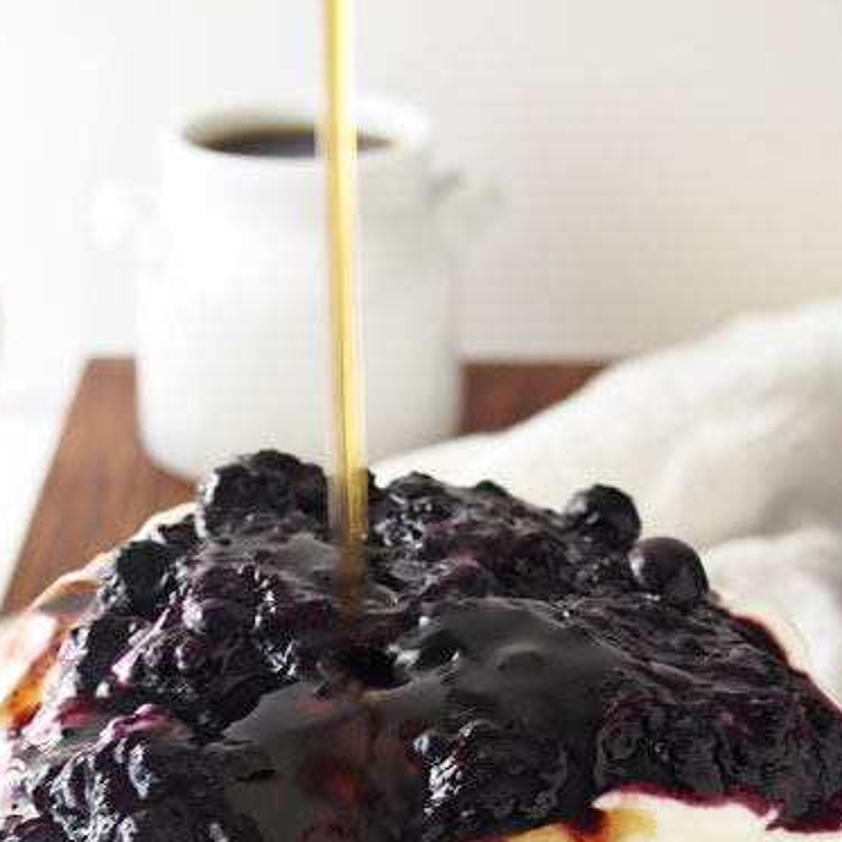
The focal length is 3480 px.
- the white ceramic jar @ (278,287) real width: 2.7 in
